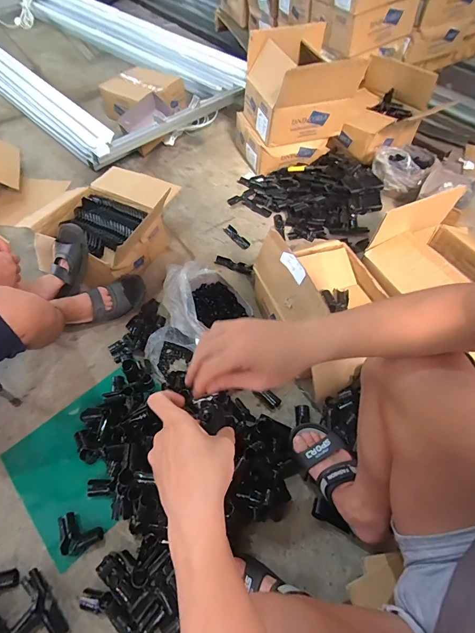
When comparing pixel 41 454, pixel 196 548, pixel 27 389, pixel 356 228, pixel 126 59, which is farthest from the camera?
pixel 126 59

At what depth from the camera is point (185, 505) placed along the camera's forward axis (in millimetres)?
292

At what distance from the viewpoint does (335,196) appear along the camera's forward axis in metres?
1.279

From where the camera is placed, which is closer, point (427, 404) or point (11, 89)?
point (427, 404)

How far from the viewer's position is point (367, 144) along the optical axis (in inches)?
56.46

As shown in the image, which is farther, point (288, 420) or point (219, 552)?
point (288, 420)

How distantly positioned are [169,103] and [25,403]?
147.3 centimetres

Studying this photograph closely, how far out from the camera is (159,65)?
6.240 ft

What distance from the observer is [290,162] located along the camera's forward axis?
140.0cm

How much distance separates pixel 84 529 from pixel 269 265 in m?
0.749

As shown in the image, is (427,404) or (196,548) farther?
(427,404)

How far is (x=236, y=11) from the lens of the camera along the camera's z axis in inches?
74.58

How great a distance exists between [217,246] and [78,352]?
568 millimetres

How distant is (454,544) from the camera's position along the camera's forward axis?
46.0 centimetres

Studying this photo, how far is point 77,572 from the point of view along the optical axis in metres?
0.655

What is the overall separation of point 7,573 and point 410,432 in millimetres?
799

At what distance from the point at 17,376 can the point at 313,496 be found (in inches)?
32.79

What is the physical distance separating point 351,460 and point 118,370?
2.041 ft

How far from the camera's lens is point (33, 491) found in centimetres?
72.1

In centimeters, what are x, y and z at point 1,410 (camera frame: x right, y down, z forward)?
(-62.7, 24.9, 85.1)

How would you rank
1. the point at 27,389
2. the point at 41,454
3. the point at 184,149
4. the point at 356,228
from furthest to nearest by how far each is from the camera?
the point at 184,149
the point at 356,228
the point at 27,389
the point at 41,454

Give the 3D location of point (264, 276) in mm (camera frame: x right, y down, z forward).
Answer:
(66, -105, 920)

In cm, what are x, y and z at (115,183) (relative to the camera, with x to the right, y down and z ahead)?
(-42.7, -46.1, 117.9)
